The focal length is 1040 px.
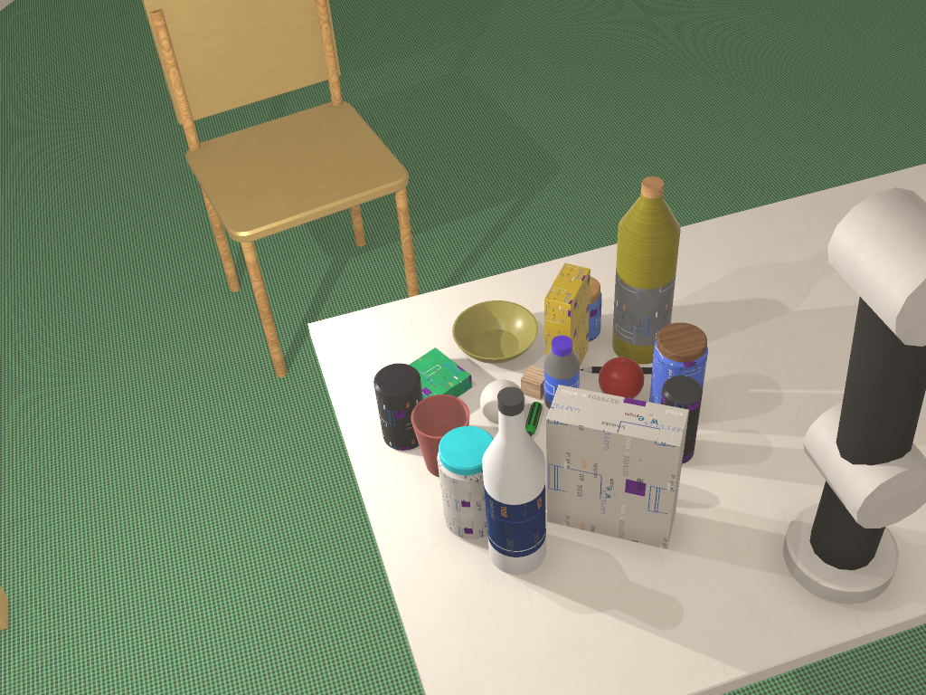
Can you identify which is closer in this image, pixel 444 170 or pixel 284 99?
pixel 444 170

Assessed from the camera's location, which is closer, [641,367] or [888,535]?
[888,535]

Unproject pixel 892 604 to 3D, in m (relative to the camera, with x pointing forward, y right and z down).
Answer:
(1.294, 0.535, 0.319)

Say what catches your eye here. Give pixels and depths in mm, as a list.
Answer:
- box (569, 309): 1479 mm

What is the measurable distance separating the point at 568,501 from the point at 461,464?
16.5cm

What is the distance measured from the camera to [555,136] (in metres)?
3.322

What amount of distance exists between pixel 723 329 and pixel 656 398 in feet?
0.760

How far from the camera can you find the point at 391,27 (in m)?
3.915

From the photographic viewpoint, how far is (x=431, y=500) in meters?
1.453

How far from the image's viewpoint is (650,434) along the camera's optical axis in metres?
1.240

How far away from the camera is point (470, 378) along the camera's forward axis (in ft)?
5.210

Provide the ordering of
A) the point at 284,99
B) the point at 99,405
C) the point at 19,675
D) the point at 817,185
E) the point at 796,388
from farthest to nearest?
the point at 284,99
the point at 817,185
the point at 99,405
the point at 19,675
the point at 796,388

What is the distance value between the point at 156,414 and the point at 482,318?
1188mm

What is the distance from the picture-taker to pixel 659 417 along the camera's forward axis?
1258 mm

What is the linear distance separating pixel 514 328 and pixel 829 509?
605mm

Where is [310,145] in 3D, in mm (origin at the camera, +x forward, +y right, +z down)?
(2535, -371, -493)

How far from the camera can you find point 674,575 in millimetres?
1343

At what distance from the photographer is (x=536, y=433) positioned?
1.529 meters
